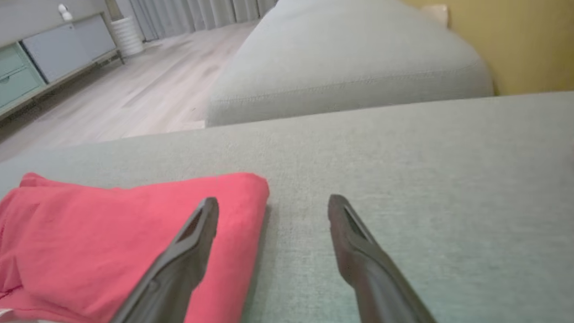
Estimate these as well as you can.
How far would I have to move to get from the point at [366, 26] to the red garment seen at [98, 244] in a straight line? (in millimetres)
706 millimetres

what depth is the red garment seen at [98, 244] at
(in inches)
5.7 inches

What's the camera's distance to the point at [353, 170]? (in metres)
0.224 metres

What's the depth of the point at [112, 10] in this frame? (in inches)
110.9 inches

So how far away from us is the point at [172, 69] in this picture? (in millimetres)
2207 millimetres

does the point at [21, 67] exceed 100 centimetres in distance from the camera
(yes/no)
yes

